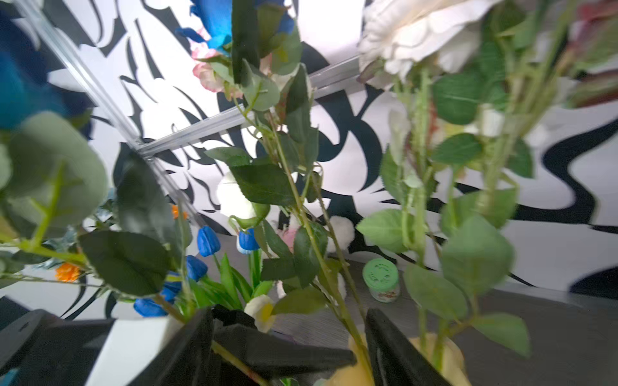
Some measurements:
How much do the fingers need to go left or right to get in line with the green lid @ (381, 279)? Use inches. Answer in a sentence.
Compared with the fingertips, the green lid @ (381, 279) sits off to the side by 6.5 in right.
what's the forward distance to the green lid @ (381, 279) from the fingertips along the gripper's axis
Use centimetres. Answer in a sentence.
The green lid @ (381, 279) lies ahead of the gripper tips, along the gripper axis, by 25.5 cm.
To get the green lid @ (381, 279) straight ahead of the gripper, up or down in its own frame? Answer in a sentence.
In gripper coordinates, pointing straight at the green lid @ (381, 279) requires the gripper to move down.
